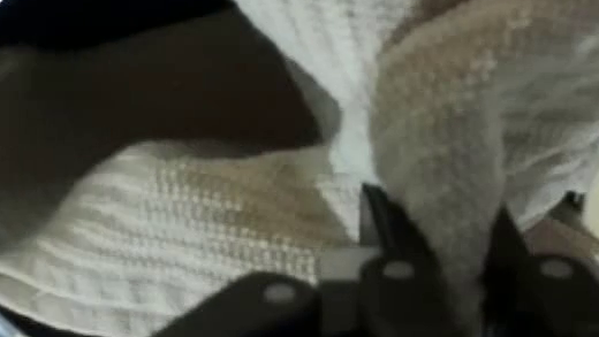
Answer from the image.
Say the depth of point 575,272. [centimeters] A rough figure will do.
13 cm
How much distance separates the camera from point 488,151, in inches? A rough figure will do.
6 in
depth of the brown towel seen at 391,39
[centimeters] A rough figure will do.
16 cm
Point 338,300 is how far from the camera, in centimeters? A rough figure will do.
13 cm
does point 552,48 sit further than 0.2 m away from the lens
nope
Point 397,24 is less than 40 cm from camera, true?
yep
